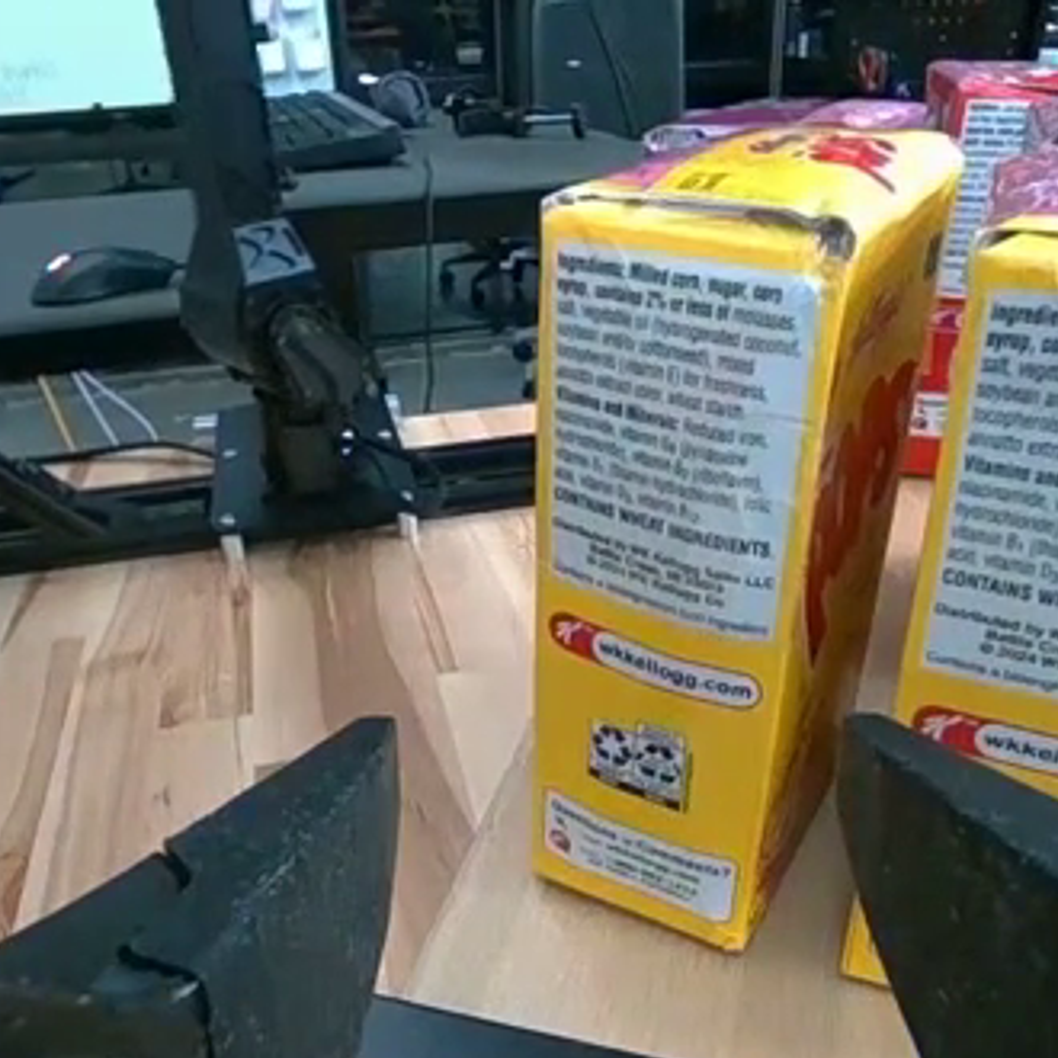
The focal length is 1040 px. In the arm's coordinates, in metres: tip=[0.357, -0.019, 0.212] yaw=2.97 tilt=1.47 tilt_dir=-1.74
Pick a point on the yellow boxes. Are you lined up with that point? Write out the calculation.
Yellow boxes: pixel (722, 511)
Spot straight below the gripper: (632, 1046)
Offset right in the image ≈ 0.015 m
Offset up in the image ≈ 0.041 m
Image right, in the arm's axes = (cos(yaw), sin(yaw)) = (cos(2.97), sin(2.97)) = (-0.985, 0.171)
Image up, in the arm's axes = (-sin(yaw), cos(yaw)) = (-0.171, -0.985)
Move = offset right × image right + offset up × image up = 0.015 × (-0.985, 0.171) + 0.041 × (-0.171, -0.985) = (-0.022, -0.038) m
New position = tip + move = (0.357, -0.019) + (-0.022, -0.038) = (0.335, -0.057) m
Length of the move = √((-0.022)² + (-0.038)²) = 0.044 m
Lined up (within 0.02 m)? 0.044 ≥ 0.02, so no
